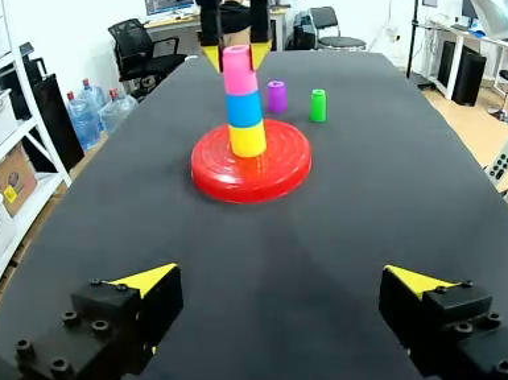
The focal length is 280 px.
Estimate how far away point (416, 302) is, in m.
0.066
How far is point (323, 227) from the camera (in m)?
0.301
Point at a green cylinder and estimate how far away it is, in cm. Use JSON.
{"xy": [317, 96], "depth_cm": 46.8}
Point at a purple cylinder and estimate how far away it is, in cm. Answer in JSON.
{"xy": [276, 96], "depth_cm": 50.5}
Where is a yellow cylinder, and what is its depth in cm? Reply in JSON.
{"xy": [247, 139], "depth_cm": 36.0}
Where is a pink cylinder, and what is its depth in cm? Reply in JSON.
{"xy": [238, 75], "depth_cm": 31.1}
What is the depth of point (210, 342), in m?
0.198
